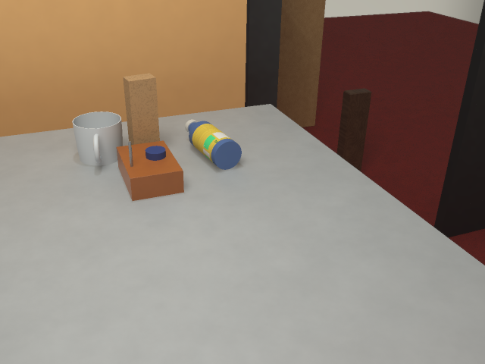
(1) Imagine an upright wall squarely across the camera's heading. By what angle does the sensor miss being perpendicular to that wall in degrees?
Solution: 62
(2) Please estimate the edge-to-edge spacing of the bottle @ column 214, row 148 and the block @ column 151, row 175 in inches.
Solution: 2.5
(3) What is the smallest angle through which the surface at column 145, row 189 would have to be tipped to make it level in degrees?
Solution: 90
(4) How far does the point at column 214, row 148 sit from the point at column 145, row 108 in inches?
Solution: 5.9
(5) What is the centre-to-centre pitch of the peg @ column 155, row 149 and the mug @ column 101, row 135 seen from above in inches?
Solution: 6.0
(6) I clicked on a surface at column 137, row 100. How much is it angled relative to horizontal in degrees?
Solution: 90
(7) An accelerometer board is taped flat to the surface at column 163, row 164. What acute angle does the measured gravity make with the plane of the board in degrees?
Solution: 90
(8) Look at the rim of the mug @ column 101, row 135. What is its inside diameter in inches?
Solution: 3.5
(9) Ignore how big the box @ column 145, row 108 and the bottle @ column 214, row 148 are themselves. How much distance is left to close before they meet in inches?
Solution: 2.6
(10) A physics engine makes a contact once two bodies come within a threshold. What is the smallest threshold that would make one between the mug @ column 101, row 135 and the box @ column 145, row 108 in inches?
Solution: 0.5
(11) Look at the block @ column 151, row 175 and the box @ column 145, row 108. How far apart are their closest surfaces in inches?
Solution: 0.4
